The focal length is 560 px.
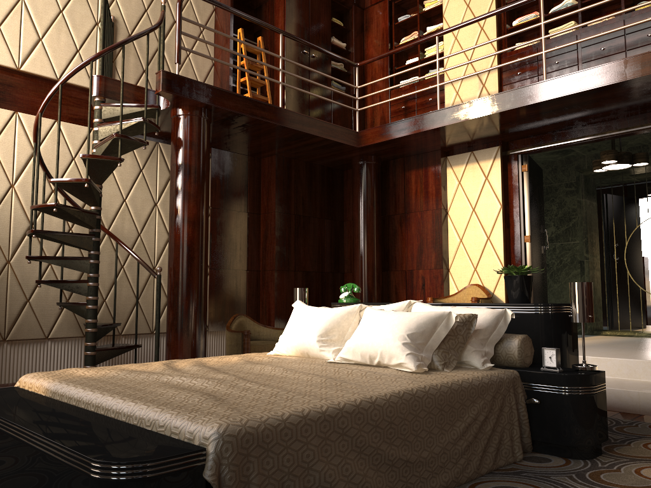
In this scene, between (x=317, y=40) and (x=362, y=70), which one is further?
(x=362, y=70)

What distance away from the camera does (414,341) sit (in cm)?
242

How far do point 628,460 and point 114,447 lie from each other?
2088mm

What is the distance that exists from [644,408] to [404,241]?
3.04 m

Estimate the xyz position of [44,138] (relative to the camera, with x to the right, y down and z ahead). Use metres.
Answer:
(-2.26, -0.85, 4.54)

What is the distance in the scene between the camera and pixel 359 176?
601 centimetres

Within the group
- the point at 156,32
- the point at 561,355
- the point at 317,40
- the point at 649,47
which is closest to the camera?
the point at 561,355

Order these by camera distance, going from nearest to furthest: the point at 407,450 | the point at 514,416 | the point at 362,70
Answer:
the point at 407,450, the point at 514,416, the point at 362,70

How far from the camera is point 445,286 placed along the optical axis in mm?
5647

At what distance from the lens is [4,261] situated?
4256mm

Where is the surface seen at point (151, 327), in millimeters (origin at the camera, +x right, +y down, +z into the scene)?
(-1565, 752, 5074)

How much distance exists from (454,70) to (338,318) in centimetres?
392

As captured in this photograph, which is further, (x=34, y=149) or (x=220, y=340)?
(x=220, y=340)

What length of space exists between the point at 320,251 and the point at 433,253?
131 cm

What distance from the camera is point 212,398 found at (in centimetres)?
172

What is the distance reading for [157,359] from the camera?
169 inches

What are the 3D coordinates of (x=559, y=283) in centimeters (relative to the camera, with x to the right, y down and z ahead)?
(270, 45, 651)

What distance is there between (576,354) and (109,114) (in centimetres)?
359

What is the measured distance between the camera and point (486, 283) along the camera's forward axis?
212 inches

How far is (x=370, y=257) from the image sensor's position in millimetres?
5901

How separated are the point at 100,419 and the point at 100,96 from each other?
3.18 meters

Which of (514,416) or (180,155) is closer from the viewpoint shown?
(514,416)

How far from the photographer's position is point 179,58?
4.29m
